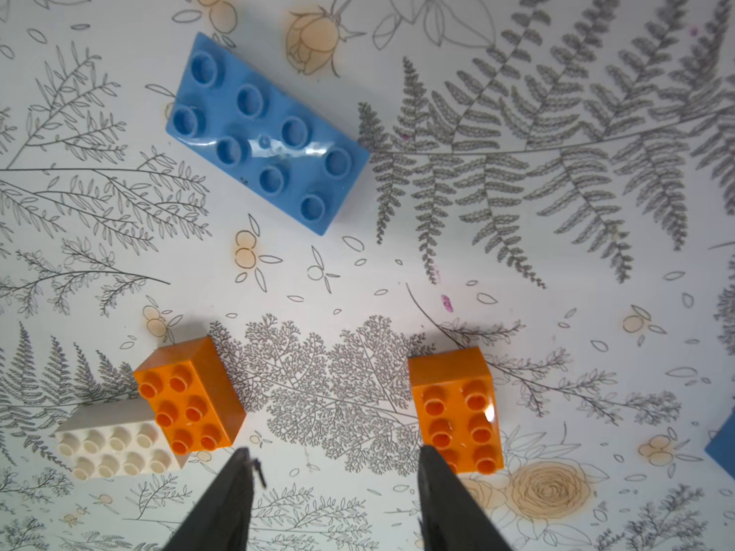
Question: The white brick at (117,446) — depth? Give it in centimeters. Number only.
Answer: 15.4

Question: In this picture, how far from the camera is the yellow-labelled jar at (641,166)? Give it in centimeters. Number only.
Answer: Not in view.

